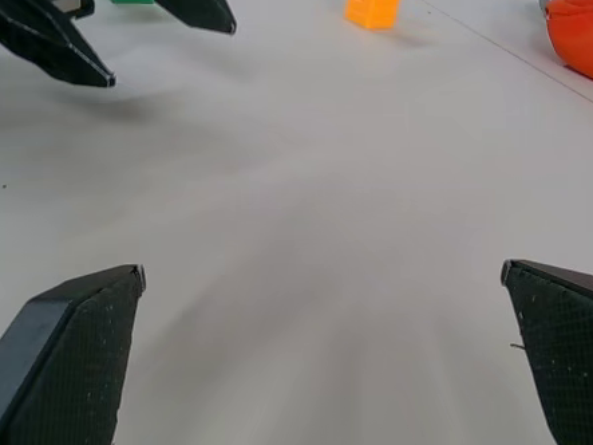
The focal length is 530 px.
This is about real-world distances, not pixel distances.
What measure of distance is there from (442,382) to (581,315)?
3.22 inches

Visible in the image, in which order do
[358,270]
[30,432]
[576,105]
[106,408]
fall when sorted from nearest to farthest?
[30,432]
[106,408]
[358,270]
[576,105]

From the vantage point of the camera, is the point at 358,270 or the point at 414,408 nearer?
the point at 414,408

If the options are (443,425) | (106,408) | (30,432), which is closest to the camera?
(30,432)

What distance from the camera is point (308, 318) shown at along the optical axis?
6.60 inches

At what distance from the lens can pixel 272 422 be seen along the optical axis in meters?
0.135

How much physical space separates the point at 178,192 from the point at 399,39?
307 millimetres

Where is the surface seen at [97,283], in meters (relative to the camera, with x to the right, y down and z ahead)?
(-0.032, 0.010, 0.085)

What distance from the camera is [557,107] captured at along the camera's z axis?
37.0 cm

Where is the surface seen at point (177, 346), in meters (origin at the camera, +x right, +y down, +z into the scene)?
(-0.035, 0.036, 0.152)

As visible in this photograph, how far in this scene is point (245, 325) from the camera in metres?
0.162

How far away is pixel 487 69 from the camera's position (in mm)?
423

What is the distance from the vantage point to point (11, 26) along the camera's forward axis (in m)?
0.220

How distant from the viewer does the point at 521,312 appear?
0.097 m

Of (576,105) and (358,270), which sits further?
(576,105)

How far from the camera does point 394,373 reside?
0.502ft

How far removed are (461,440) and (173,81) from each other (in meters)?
0.252

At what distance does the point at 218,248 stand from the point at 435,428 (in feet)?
0.314

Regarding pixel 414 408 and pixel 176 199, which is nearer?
pixel 414 408

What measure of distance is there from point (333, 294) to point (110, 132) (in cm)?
14.2

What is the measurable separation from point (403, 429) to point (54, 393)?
100mm

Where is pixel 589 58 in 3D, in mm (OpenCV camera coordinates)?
(242, -136, 437)

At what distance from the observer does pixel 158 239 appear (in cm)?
19.1
